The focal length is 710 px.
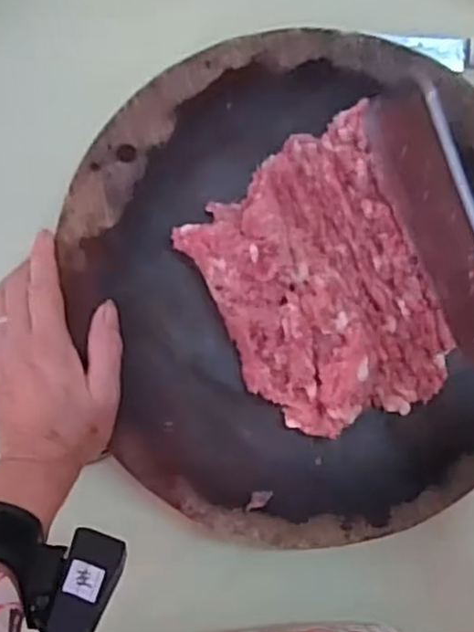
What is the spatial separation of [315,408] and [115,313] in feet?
0.459

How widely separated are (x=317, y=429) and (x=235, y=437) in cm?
5.3

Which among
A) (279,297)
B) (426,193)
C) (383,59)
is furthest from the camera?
(383,59)

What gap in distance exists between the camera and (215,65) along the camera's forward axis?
0.485 m

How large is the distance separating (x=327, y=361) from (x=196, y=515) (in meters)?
0.130

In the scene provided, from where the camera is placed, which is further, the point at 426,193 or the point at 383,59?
the point at 383,59

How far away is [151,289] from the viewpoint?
0.461 metres

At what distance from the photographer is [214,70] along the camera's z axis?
1.588 feet

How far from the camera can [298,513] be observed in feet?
1.489

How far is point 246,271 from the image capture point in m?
0.428

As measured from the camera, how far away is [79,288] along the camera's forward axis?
0.456 metres

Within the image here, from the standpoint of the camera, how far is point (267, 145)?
481mm

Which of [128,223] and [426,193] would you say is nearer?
[426,193]

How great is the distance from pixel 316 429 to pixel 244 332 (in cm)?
7.8

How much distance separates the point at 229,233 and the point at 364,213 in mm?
93

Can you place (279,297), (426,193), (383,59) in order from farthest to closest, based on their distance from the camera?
(383,59)
(279,297)
(426,193)

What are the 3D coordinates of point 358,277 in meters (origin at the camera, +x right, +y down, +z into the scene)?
(0.077, -0.023, 0.460)

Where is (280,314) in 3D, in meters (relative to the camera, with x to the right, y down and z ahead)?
(0.027, 0.000, 0.442)

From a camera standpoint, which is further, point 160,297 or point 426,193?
point 160,297

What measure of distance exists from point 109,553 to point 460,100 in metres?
0.368

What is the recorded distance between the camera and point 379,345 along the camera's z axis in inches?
18.05

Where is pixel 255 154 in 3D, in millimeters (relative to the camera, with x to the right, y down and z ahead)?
(12, -103, 480)

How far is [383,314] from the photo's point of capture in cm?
46.1
